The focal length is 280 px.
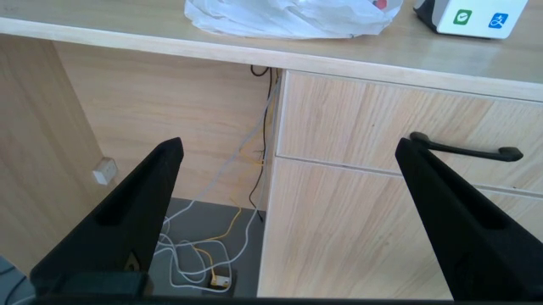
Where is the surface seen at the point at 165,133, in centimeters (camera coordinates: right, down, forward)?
(-38.3, -8.3, 102.6)

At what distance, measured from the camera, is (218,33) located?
0.304 metres

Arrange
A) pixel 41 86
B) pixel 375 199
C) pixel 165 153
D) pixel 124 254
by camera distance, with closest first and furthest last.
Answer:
1. pixel 124 254
2. pixel 165 153
3. pixel 375 199
4. pixel 41 86

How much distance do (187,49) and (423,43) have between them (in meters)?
0.270

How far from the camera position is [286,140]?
352 millimetres

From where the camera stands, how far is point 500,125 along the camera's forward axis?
29.6cm

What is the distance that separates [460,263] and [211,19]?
0.990ft

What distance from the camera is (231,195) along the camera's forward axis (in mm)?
1208

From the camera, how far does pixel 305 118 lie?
0.325m

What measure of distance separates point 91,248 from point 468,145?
0.368 metres

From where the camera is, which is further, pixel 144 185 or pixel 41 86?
pixel 41 86

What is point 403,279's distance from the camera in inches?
21.52

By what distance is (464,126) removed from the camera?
30.2 centimetres

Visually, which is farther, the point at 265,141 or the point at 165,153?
the point at 265,141

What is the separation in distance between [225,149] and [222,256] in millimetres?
418

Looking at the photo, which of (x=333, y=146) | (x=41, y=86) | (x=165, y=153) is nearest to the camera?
(x=165, y=153)

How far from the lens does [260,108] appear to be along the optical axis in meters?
0.891

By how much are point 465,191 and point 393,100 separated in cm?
22.0

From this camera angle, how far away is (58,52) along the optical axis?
2.832 ft

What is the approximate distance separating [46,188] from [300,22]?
101.7 centimetres

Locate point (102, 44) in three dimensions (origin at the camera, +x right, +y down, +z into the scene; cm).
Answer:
(-18.2, -12.1, 30.3)

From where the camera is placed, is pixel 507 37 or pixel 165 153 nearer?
pixel 165 153

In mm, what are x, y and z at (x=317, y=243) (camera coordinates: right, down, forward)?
(86, 158, 504)
